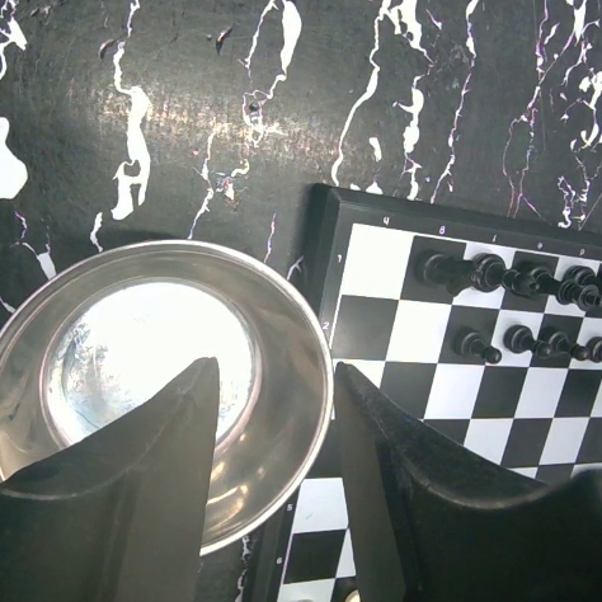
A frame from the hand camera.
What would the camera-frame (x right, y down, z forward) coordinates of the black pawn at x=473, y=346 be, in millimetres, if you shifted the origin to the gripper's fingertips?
102, 3, 138
